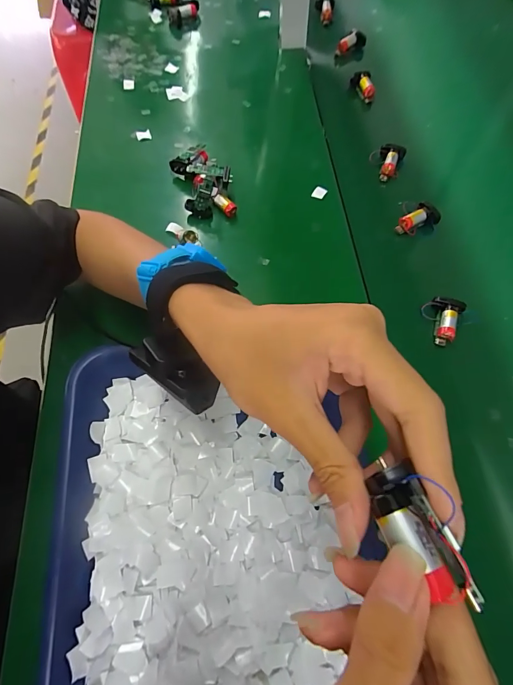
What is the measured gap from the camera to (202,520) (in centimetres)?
29.7

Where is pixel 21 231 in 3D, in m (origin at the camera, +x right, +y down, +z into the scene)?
(-0.171, -0.081, 0.263)

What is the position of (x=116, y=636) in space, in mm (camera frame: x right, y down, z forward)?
(-102, 214, 263)

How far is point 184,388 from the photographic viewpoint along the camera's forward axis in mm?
237

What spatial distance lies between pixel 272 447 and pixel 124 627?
0.171 m

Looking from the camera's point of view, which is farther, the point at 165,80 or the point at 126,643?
the point at 165,80

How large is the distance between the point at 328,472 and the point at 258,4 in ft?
2.778

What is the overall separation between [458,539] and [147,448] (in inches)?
10.02

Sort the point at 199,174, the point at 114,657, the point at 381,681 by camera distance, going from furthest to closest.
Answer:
the point at 199,174 > the point at 114,657 > the point at 381,681

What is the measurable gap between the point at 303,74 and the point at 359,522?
2.138 ft

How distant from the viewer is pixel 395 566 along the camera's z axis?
124 millimetres

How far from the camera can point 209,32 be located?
0.626 m

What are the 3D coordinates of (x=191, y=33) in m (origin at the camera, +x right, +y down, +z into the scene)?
(-0.111, -0.533, 0.624)

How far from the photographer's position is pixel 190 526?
11.62 inches

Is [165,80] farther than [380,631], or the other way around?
[165,80]

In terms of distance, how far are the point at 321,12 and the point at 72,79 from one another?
3.106 ft

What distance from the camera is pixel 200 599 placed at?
0.273 metres

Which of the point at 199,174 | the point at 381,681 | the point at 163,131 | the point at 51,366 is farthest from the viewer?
the point at 163,131

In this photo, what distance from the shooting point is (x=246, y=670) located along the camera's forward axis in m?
0.259

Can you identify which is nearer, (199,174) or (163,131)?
(199,174)

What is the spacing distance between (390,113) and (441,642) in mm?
958

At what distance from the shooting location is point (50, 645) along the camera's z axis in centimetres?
24.9

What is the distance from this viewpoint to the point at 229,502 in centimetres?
30.3
